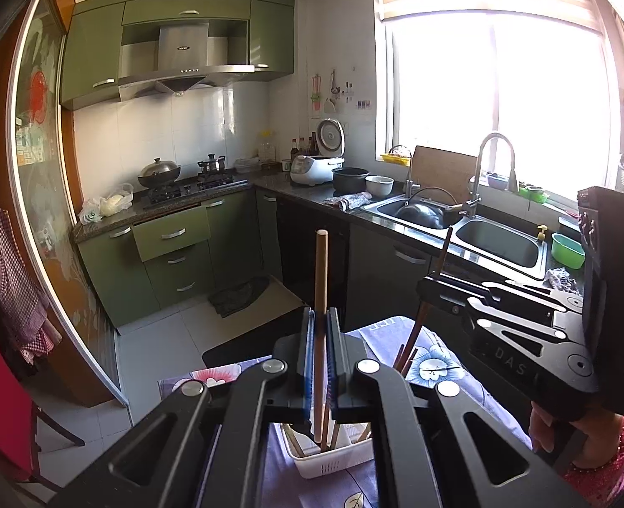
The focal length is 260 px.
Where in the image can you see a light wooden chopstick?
(320, 281)

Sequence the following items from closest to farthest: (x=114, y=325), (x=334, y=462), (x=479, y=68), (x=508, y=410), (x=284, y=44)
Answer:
(x=334, y=462), (x=508, y=410), (x=479, y=68), (x=114, y=325), (x=284, y=44)

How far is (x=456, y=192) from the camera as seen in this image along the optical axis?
1.110 m

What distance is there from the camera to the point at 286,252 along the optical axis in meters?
1.652

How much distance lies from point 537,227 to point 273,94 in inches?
87.91

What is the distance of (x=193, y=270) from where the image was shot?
64.64 inches

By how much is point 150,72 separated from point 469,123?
1.886 meters

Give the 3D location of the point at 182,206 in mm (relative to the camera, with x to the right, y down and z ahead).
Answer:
(-793, -290, 1414)

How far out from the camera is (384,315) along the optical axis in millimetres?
1114

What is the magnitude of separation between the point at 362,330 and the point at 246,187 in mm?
1375

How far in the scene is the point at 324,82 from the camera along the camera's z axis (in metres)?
1.598

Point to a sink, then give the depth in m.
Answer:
(500, 239), 0.927 m

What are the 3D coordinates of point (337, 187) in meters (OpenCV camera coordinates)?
(0.140, -0.361, 1.369)

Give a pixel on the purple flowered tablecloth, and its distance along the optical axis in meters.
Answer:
(428,363), 0.480 meters

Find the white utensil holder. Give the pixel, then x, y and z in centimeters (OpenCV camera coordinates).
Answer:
(332, 460), at (2.4, 25.1, 23.9)

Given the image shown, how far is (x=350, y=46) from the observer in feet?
4.274

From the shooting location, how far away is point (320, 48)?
1477mm

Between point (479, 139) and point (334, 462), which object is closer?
point (334, 462)

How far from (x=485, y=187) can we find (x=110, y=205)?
2.206m

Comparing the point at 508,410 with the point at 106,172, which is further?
the point at 106,172

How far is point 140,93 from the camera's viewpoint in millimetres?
1276
